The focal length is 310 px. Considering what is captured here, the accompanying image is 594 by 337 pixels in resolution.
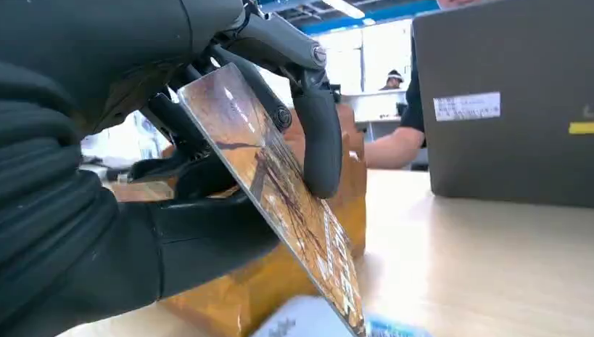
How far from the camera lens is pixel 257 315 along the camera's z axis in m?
0.179

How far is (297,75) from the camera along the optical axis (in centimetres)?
13.7

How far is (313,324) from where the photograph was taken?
0.535ft

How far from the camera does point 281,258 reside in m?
0.191

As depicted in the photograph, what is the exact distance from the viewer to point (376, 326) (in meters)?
0.155

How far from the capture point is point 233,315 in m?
0.171

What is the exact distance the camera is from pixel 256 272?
17.7cm

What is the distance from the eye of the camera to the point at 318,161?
0.140 metres
